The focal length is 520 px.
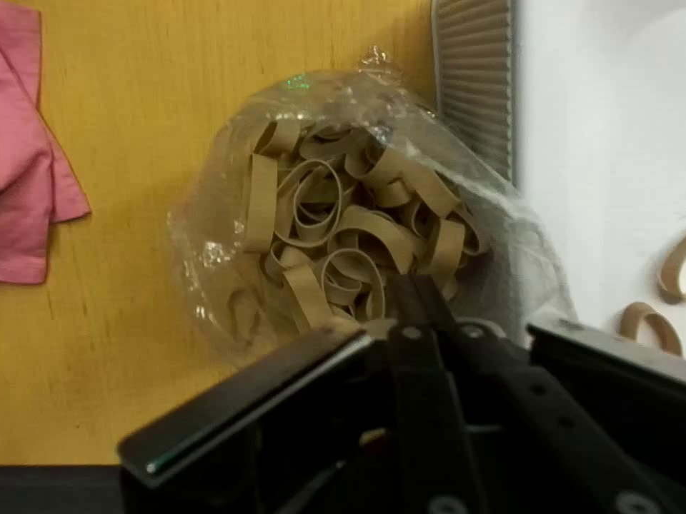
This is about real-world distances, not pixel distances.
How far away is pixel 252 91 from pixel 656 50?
26.0 cm

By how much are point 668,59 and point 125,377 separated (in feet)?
1.502

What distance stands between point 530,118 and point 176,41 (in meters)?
0.270

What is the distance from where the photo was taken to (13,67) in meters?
0.384

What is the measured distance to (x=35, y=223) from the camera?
16.16 inches

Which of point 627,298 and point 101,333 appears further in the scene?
point 101,333

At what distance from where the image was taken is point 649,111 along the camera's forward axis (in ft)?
0.770

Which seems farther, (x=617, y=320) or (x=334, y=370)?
(x=617, y=320)

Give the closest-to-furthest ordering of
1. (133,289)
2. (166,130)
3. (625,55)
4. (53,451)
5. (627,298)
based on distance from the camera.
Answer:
(625,55) → (627,298) → (166,130) → (133,289) → (53,451)

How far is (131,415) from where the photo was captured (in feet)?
1.585

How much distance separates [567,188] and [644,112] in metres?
0.045

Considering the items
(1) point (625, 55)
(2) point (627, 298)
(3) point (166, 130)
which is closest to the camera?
(1) point (625, 55)

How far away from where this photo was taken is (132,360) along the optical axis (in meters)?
0.465

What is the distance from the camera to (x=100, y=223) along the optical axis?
0.426 metres

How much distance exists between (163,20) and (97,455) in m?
0.400

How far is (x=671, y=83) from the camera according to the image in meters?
0.232

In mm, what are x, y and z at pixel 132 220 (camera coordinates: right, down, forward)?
(-173, -30, 424)

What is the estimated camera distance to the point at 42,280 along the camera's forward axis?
1.433 ft

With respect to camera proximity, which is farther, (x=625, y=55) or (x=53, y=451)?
(x=53, y=451)

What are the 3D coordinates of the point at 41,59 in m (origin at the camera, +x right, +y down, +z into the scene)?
(-0.227, -0.149, 0.387)

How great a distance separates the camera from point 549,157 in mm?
237

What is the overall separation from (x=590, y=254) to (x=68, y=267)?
1.302 feet

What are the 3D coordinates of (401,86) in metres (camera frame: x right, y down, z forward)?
(0.042, -0.124, 0.381)
